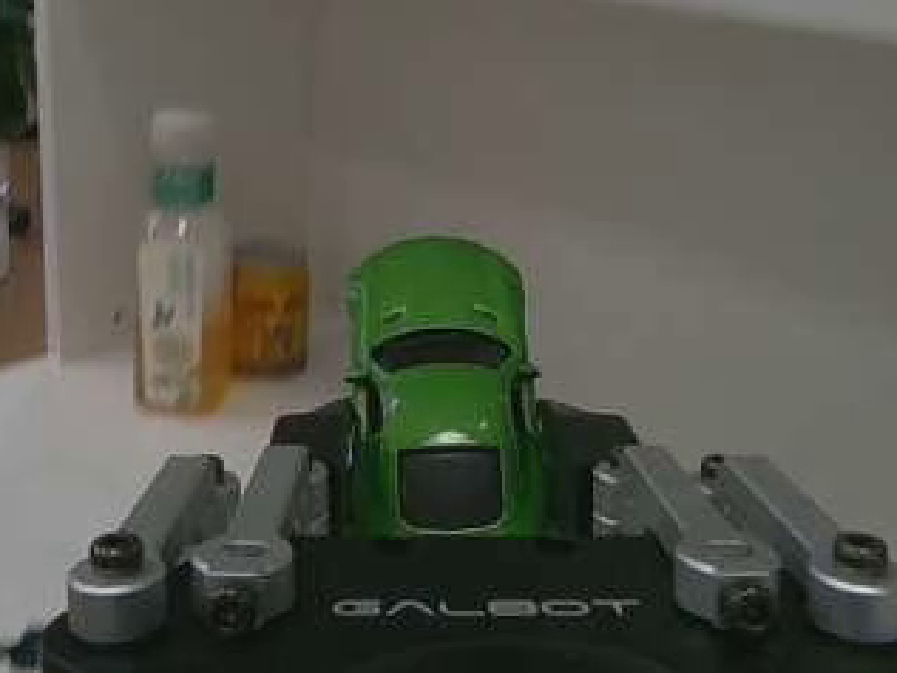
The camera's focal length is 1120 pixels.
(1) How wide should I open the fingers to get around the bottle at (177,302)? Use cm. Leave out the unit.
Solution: 5.8
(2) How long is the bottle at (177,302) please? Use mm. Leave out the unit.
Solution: 205
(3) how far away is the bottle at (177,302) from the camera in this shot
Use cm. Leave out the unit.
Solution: 72.5
